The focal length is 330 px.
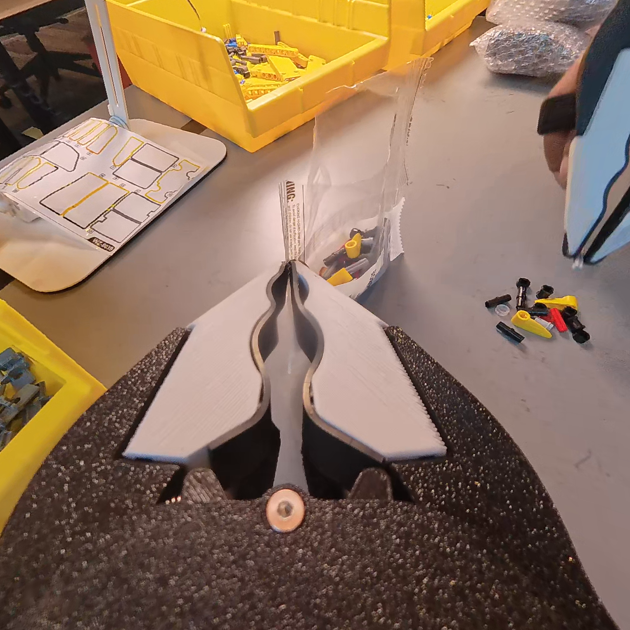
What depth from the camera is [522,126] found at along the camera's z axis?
34.4cm

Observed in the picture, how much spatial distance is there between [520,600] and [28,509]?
0.246 ft

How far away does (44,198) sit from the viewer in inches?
10.66

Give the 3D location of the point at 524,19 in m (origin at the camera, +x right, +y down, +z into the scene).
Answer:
(0.241, -0.344, 0.387)

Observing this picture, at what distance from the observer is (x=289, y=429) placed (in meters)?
0.189

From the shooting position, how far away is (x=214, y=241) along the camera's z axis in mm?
269

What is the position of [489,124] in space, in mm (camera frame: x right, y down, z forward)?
(178, -198, 347)

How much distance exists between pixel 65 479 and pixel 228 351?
0.135 ft

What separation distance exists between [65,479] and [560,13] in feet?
1.879

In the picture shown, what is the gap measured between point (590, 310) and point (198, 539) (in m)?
0.265

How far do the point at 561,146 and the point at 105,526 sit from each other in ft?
0.939

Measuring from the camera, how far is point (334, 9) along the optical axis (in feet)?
1.208

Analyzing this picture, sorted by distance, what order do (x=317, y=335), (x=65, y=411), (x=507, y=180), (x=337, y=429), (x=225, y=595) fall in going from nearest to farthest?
(x=225, y=595)
(x=337, y=429)
(x=317, y=335)
(x=65, y=411)
(x=507, y=180)

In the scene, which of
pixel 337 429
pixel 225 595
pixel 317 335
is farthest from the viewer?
pixel 317 335

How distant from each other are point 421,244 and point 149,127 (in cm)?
33.2

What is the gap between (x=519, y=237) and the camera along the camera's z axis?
0.263 metres

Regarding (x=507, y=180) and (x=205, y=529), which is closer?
(x=205, y=529)

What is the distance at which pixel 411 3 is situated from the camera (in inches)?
13.67

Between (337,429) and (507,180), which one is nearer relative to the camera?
(337,429)

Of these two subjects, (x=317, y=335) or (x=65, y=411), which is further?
(x=65, y=411)

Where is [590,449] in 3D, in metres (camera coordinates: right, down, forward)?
(0.139, 0.068, 0.183)

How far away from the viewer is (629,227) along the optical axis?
0.185 m

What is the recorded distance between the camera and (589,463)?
0.179 m
